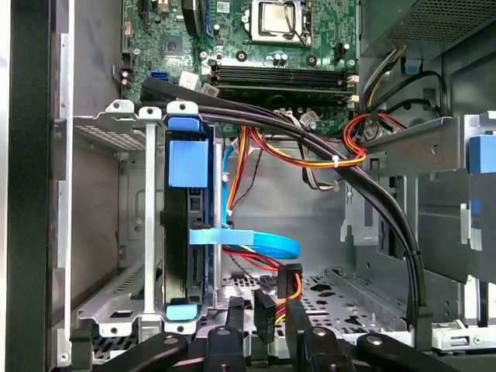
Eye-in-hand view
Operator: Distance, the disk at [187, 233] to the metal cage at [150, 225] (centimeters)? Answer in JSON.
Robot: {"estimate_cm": 2.1}
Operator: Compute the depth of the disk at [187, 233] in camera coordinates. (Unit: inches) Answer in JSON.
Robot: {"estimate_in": 6.9}
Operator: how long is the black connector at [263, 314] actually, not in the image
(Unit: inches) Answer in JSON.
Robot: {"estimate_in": 1.1}
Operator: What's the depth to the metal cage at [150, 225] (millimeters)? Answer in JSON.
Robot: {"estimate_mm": 173}
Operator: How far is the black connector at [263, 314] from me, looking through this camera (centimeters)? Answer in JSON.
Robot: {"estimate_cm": 15.9}
